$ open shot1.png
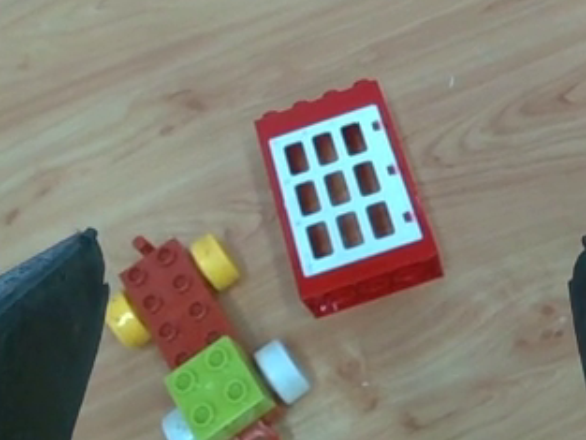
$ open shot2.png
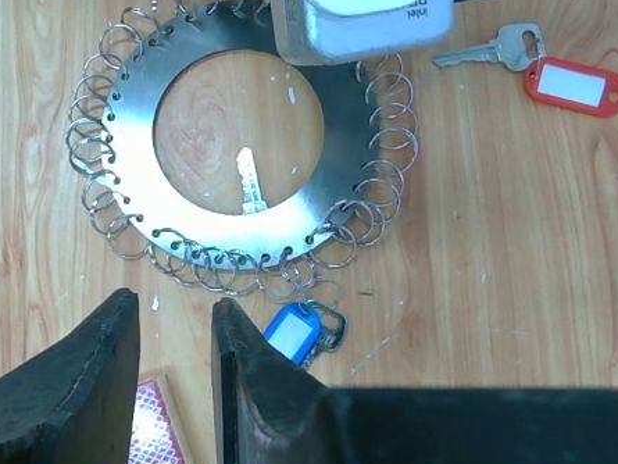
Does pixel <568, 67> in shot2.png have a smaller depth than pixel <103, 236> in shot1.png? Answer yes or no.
yes
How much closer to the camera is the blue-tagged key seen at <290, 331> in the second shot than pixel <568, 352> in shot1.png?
61 millimeters
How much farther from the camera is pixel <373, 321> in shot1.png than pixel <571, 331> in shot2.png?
73 millimeters
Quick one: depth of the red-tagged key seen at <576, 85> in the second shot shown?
313 millimeters
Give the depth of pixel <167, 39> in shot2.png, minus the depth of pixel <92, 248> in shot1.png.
156 millimeters
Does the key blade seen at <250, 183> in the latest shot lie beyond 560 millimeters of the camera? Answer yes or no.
no
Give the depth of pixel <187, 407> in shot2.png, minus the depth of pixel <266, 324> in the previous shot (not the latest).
-103 millimeters
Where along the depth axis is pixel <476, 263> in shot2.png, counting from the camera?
305 millimeters
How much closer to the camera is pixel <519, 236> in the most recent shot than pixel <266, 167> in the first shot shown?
117 millimeters
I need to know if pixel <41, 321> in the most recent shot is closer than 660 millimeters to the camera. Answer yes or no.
yes
